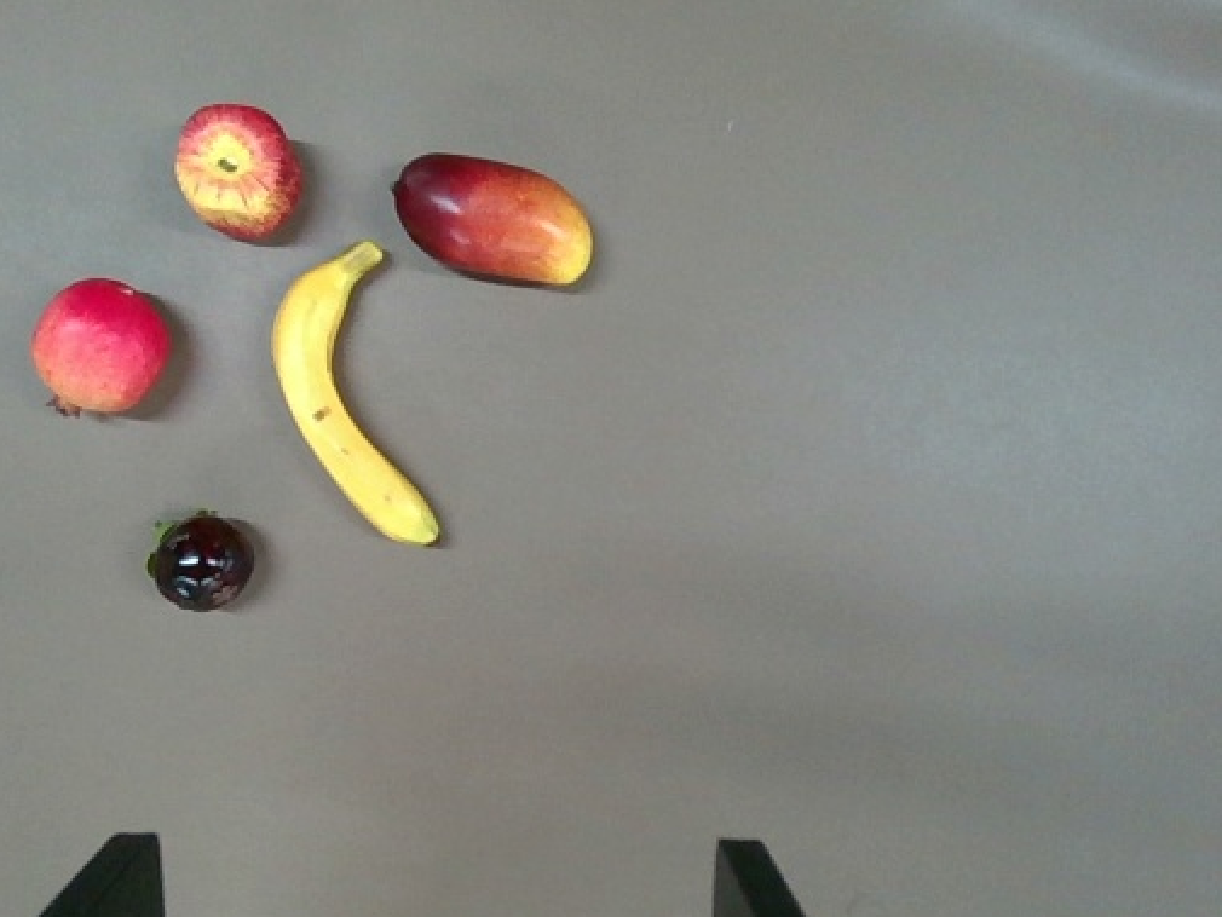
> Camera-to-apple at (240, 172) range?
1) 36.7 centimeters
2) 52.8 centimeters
2
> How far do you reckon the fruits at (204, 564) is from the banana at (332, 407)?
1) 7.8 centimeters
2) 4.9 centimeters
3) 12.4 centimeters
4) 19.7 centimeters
3
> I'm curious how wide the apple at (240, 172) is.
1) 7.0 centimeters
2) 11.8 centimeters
1
